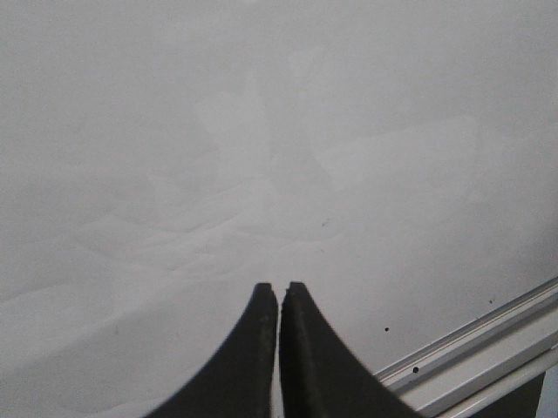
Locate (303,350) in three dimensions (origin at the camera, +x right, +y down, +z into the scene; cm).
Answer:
(0.5, 3.0, 8.0)

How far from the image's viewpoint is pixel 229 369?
7.3 centimetres

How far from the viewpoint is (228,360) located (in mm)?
76

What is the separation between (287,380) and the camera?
0.303 feet

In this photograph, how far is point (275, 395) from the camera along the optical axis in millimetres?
105

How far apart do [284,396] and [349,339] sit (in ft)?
0.639

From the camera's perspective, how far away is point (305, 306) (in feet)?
0.320

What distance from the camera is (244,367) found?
7.4cm

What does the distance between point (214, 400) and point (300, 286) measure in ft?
0.162

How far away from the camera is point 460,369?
302 mm

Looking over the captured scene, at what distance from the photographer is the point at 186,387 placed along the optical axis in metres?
0.068

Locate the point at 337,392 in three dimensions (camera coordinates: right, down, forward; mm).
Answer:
(9, 31, 68)

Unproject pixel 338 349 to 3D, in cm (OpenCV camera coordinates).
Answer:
(1.1, 3.0, 8.1)

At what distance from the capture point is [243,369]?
0.240ft
